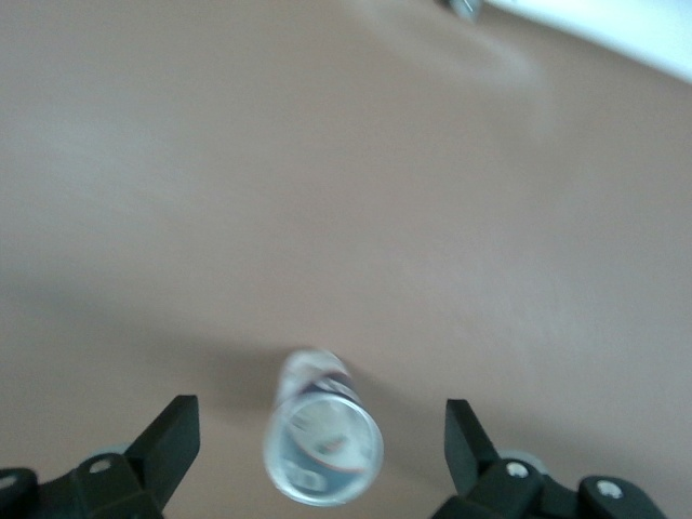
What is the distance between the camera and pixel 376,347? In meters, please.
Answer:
About 0.508 m
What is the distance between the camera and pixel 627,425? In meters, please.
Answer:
About 0.532 m
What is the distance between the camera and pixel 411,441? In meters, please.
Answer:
About 0.507 m
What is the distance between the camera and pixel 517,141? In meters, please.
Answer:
About 0.537 m
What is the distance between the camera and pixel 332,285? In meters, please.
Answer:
About 0.507 m
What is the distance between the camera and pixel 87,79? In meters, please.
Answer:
About 0.493 m
